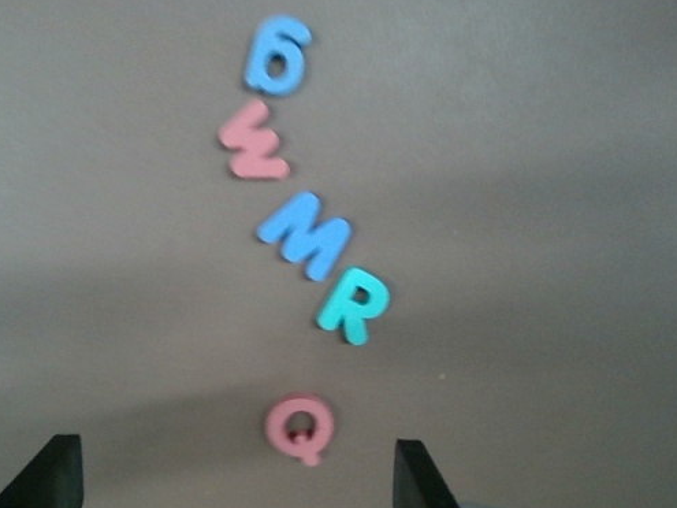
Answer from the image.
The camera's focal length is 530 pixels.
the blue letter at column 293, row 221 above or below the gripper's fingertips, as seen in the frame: Above
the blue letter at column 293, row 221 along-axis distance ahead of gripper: 89 mm
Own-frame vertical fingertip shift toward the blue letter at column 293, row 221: Up
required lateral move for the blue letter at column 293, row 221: Right
